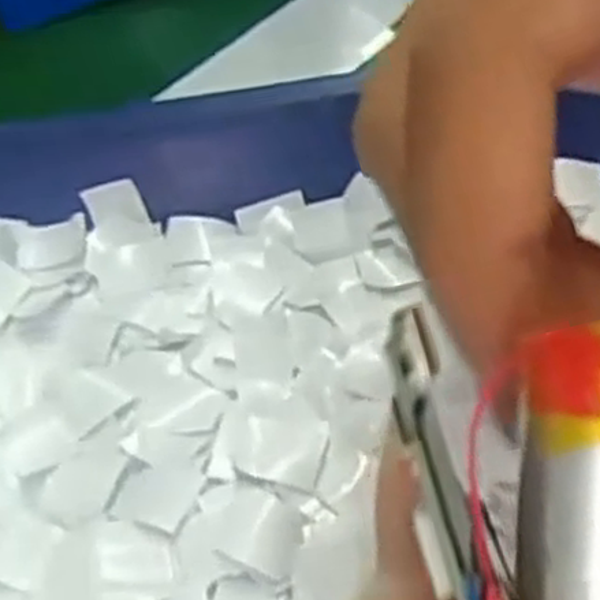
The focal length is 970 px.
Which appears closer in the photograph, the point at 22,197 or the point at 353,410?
the point at 353,410

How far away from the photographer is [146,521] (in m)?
0.234

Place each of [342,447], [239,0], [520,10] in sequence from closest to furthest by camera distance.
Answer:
[520,10], [342,447], [239,0]

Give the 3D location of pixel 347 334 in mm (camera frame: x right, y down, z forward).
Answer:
(13, 8, 257)

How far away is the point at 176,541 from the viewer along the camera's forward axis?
0.229m

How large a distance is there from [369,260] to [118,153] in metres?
0.078

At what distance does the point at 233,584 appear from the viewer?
226 millimetres

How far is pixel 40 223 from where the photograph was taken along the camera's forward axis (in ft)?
0.953

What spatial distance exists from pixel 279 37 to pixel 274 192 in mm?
80

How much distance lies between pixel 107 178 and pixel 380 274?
8.3cm

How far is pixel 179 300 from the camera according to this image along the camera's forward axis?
0.903 feet

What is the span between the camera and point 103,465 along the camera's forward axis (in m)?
0.250

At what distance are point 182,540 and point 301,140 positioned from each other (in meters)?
0.113

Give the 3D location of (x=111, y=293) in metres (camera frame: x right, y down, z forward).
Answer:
(-0.051, -0.003, 0.279)

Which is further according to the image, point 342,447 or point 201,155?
point 201,155

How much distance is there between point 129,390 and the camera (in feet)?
0.855

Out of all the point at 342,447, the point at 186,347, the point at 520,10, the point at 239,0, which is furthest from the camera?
the point at 239,0

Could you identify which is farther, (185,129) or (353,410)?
(185,129)

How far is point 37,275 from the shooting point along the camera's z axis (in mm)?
282

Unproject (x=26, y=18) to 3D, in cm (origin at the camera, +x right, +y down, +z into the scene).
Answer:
(-9.7, -10.1, 35.1)

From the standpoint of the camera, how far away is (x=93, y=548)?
0.776 ft

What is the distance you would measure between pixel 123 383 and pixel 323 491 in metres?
0.062

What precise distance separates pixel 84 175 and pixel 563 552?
21.7 centimetres
